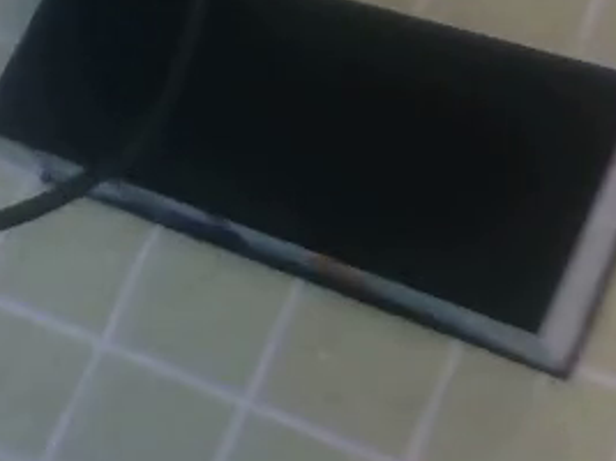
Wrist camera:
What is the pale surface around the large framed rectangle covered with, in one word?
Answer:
Tiles
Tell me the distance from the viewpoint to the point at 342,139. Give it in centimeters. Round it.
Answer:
About 36 centimetres.
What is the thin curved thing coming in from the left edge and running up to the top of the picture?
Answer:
It looks like a dark cable or thin hose.
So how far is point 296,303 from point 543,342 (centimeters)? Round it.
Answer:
8 centimetres or so.
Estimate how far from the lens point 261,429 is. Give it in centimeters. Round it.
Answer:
I'd estimate 37 centimetres.
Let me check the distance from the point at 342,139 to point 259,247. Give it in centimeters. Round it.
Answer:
~4 centimetres
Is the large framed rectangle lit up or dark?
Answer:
Dark, not lit
